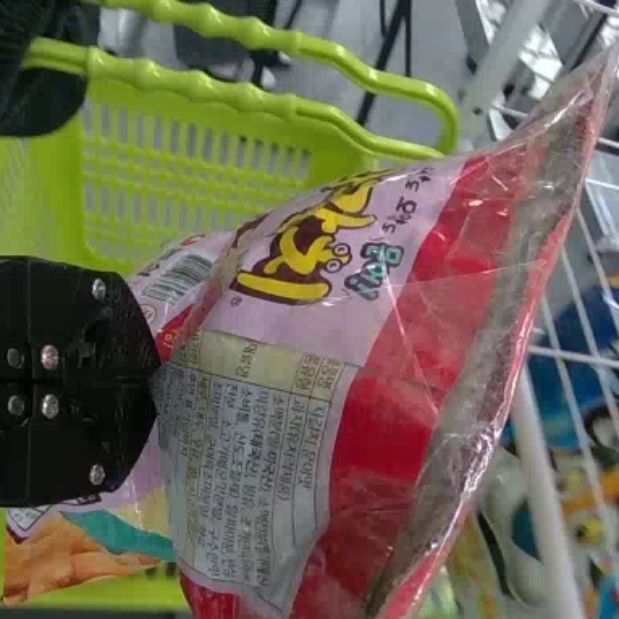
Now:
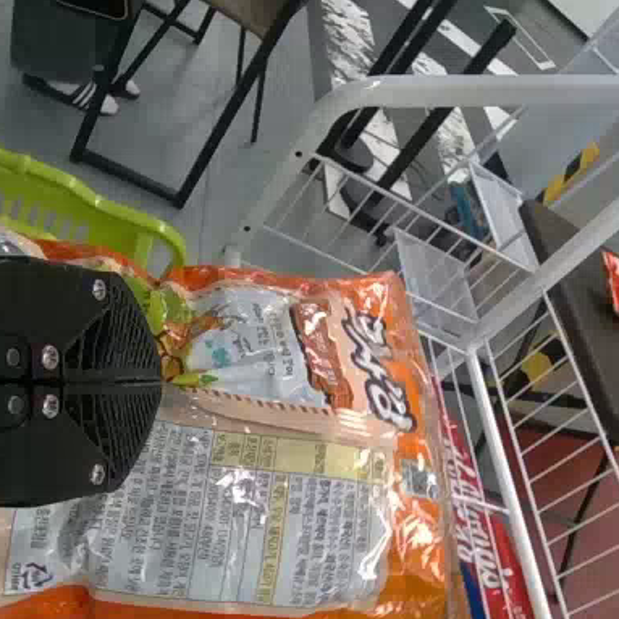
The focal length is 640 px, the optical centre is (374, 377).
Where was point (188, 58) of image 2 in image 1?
[332, 15]
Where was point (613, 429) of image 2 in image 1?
out of view
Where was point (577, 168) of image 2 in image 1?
out of view
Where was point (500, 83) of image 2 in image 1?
out of view
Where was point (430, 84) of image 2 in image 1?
out of view
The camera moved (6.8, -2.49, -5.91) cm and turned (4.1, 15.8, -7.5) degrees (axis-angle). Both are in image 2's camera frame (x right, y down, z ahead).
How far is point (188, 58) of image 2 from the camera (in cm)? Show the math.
Same point in image 1: (332, 15)
Lens distortion: small
Corrected for the turn = (332, 15) rotated by (-4.1, -15.8, 7.5) degrees = (199, 44)
Shift in y = 44 - 58 = -14 px
Pixels from centre = 44 - 377 = -333 px
Depth = (focal length · move down - pixels from centre · move ahead) / shift = (640 · (-2.49) - (-333) · (-5.91)) / (-14) = (-1593.6 - 1968.03) / (-14) = -3561.63 / (-14) = 254.4 cm
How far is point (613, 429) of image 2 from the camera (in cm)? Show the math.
Same point in image 1: out of view, so can't triangulate
Depth by eye ≈ 119.2 cm
